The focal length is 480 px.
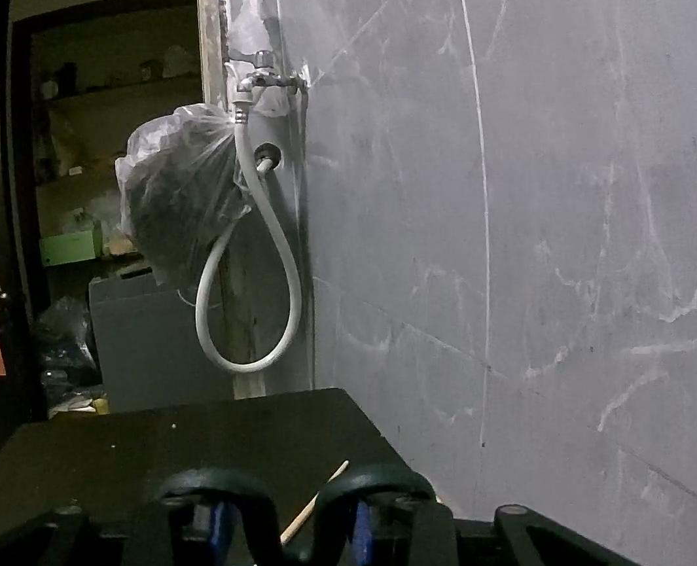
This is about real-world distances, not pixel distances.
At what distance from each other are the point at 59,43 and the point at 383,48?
215.4cm

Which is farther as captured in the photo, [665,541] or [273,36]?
[273,36]

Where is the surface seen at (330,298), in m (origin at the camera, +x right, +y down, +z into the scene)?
(-0.026, 0.022, 0.717)

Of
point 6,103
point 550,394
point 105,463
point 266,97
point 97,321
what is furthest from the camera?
point 6,103

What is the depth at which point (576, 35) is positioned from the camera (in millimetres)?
200

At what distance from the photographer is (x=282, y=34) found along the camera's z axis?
81.8 centimetres

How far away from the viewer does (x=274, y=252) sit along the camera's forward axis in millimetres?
815

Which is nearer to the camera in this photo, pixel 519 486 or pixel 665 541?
pixel 665 541

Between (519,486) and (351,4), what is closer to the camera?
(519,486)

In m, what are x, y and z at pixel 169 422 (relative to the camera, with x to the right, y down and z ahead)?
(-0.229, 0.176, 0.578)

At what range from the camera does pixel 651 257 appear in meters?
0.18

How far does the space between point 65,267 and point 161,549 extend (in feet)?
7.13

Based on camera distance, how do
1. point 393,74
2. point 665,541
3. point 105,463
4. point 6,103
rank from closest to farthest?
point 665,541 < point 393,74 < point 105,463 < point 6,103

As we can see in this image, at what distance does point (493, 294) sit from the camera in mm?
307

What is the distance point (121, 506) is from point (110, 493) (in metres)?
0.03

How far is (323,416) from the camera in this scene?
590mm

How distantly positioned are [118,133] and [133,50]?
1.377 ft

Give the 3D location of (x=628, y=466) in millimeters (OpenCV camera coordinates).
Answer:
(135, 79, 191)

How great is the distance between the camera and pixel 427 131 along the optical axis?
0.37 meters

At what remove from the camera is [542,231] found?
25.4 centimetres

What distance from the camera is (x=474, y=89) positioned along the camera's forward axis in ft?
0.98

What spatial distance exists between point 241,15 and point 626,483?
2.913 ft

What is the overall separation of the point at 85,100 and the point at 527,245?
2.21 meters
